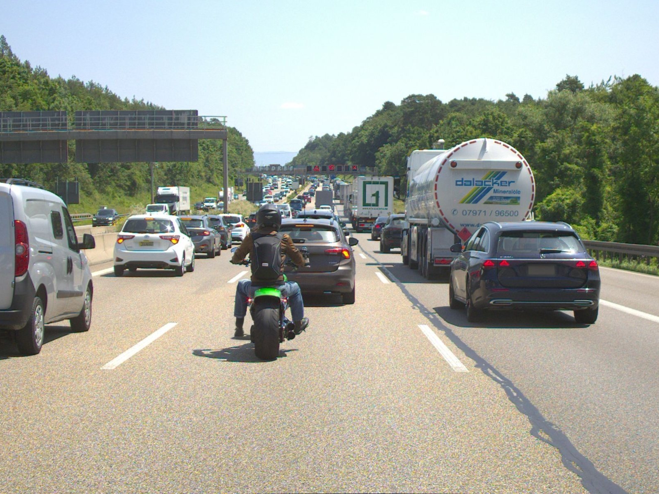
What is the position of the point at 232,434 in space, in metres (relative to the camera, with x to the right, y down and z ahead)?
(-0.69, 1.31, 9.96)

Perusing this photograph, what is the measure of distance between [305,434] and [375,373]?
421cm

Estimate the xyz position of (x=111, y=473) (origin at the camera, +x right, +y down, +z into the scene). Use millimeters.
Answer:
(-1289, 1329, 8344)

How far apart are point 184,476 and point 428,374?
5762 mm

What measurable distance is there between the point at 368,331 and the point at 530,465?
10160mm

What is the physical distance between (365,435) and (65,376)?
4.45 m

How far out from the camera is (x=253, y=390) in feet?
40.5

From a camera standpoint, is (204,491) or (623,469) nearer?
(204,491)

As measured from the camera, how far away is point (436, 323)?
19991 millimetres

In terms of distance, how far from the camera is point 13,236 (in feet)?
47.5

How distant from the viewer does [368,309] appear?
23230mm

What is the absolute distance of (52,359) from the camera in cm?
1493

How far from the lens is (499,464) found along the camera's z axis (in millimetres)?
8765

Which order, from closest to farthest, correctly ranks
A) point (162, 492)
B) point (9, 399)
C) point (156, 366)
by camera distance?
point (162, 492) < point (9, 399) < point (156, 366)

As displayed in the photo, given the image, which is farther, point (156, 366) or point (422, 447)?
point (156, 366)

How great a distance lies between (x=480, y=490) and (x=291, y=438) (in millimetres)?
2140

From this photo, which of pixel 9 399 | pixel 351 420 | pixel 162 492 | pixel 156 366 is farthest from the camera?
pixel 156 366

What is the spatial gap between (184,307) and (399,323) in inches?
178

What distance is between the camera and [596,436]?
981 centimetres

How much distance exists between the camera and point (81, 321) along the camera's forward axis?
17921 mm

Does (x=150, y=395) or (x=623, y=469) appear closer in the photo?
(x=623, y=469)

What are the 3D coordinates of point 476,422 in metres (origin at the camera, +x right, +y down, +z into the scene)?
(1.10, 1.31, 10.55)

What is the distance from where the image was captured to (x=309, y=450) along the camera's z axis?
30.1ft
